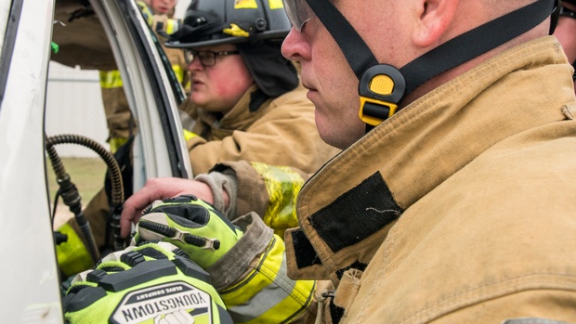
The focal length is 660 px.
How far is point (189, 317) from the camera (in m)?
0.477
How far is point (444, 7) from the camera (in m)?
0.526
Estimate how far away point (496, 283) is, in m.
0.358
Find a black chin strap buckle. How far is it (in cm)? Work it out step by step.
Pixel: (380, 93)
Opposite edges: (371, 125), (388, 65)
Span in the image = sqrt((388 - 371)^2 + (125 - 65)^2) = 62 px
Physical span ≈ 5.1 cm
Depth = focal length * physical span / span in the image = 660 * 5.1 / 62 = 54.3 cm
